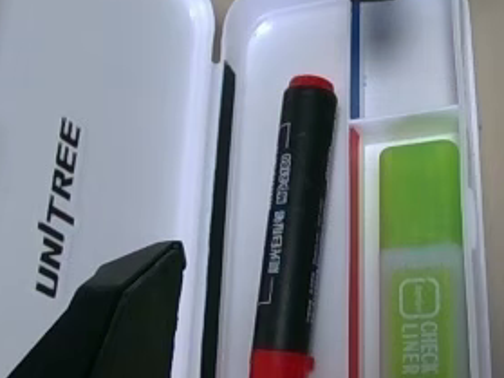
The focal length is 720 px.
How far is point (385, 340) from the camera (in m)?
0.222
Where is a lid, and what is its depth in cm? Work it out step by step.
Pixel: (420, 179)
Endpoints: (420, 141), (420, 245)
Span in pixels = 245 - 141 = 104 px
Real span ~ 3.5 cm
Depth = focal length * real span / span in pixels = 720 * 3.5 / 104 = 24.2 cm
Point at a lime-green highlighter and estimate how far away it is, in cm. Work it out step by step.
Pixel: (425, 360)
Endpoints: (382, 336), (467, 334)
Span in pixels = sqrt((467 - 382)**2 + (336 - 334)**2) = 85 px
Real span ~ 2.6 cm
Depth = focal length * real span / span in pixels = 720 * 2.6 / 85 = 22.0 cm
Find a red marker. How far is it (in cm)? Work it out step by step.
Pixel: (280, 360)
Endpoints: (262, 268), (316, 273)
Span in pixels = sqrt((316 - 262)**2 + (273 - 268)**2) = 54 px
Real span ~ 1.7 cm
Depth = focal length * real span / span in pixels = 720 * 1.7 / 54 = 22.7 cm
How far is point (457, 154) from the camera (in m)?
0.231
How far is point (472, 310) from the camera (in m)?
0.217
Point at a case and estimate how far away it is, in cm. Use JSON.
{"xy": [84, 134], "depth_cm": 21.4}
